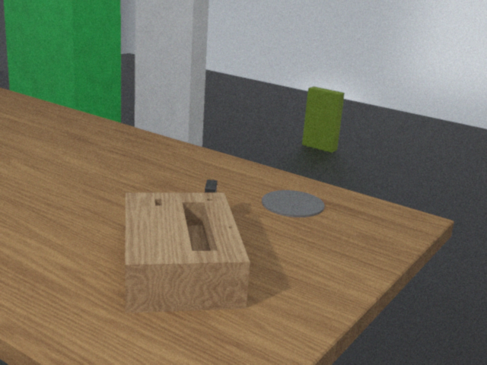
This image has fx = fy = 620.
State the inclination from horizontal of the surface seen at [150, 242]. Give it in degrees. 0
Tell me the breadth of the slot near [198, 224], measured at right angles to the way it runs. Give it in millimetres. 29
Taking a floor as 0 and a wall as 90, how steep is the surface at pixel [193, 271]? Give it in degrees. 90
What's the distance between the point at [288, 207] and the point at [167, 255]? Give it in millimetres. 328
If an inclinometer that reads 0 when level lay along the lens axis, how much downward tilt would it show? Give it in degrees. 21
